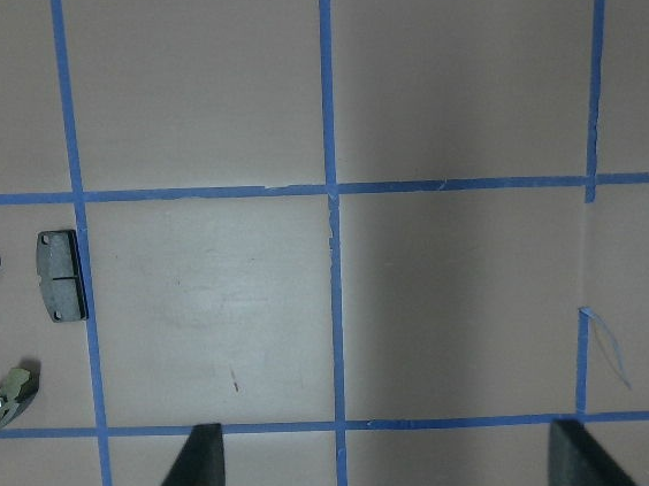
the surface at (x=170, y=131) depth from viewpoint: 50 centimeters
d_depth(the surface at (x=104, y=256), the surface at (x=593, y=452)): 40 centimeters
the surface at (x=521, y=112) depth value: 48 centimeters
the surface at (x=311, y=259) range from camera: 51 centimeters
the surface at (x=243, y=415) distance from lens: 54 centimeters
the surface at (x=172, y=170) depth: 50 centimeters
